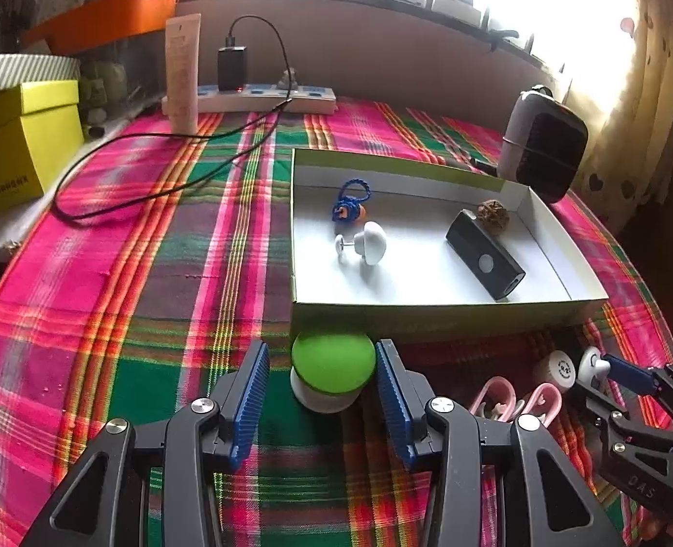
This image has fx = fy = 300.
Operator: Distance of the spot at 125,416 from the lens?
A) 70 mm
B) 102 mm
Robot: B) 102 mm
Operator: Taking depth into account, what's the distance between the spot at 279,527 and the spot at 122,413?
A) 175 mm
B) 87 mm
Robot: B) 87 mm
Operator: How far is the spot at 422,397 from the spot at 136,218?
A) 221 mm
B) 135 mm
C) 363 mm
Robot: A) 221 mm
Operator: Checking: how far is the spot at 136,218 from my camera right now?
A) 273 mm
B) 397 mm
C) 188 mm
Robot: C) 188 mm
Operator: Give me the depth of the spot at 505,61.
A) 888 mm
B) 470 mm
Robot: B) 470 mm
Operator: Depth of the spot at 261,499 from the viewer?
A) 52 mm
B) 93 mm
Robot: B) 93 mm
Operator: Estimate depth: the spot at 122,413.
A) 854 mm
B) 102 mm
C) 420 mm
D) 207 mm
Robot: B) 102 mm
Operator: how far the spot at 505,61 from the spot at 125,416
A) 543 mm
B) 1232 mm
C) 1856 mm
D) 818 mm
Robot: D) 818 mm
